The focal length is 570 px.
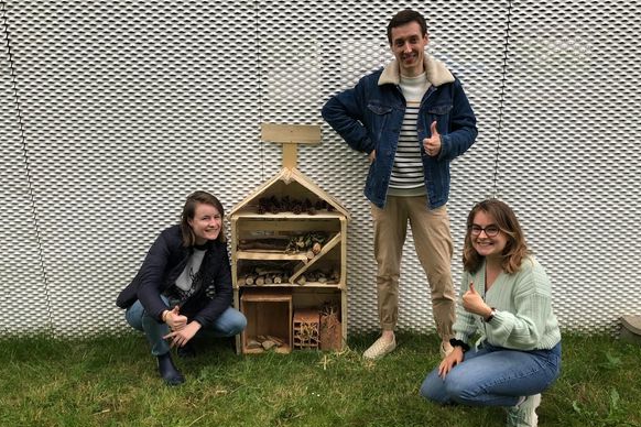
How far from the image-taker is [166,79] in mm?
3514

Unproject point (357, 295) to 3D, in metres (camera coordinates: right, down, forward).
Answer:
(0.25, 0.57, 3.95)

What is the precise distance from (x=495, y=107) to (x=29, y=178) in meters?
3.00

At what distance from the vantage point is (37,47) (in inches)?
136

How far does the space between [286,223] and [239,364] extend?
94cm

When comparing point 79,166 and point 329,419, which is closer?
point 329,419

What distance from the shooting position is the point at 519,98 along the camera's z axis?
355cm

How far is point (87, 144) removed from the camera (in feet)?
11.9

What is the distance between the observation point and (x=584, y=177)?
3686 millimetres

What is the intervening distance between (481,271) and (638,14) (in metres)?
1.92

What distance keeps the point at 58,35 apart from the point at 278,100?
137 centimetres

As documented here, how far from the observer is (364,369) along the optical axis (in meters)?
3.52

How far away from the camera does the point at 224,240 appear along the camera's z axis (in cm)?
349

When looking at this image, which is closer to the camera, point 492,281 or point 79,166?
point 492,281

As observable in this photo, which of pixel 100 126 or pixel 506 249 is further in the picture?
pixel 100 126

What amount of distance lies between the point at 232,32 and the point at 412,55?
1.12 meters

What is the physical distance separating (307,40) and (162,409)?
229cm

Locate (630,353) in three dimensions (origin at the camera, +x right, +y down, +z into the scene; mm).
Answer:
(1994, 903, 3672)

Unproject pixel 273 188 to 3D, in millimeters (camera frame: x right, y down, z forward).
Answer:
(-309, -164, 3774)

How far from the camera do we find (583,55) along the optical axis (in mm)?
3478

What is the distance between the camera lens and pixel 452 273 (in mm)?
3858
